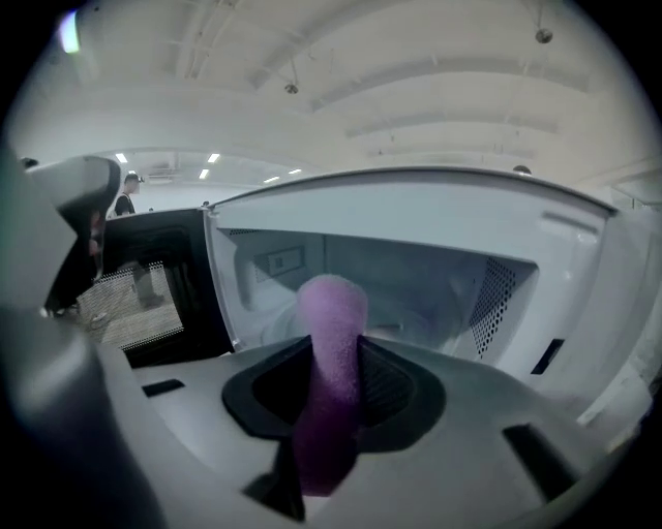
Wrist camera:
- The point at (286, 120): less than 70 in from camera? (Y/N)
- N
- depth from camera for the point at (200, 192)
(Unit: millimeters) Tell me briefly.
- The distance between the lens and the point at (200, 192) is 4896 mm.
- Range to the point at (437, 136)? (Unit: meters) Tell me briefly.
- The distance between the lens and the point at (437, 136) is 3.083 m.
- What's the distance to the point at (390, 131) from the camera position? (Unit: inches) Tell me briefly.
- The range from the camera to the point at (390, 131) is 133.9 in.
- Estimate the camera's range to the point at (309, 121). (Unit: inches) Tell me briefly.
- Measured from the camera, the point at (309, 121) is 127.0 in away.
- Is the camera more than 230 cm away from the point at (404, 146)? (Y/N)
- Y
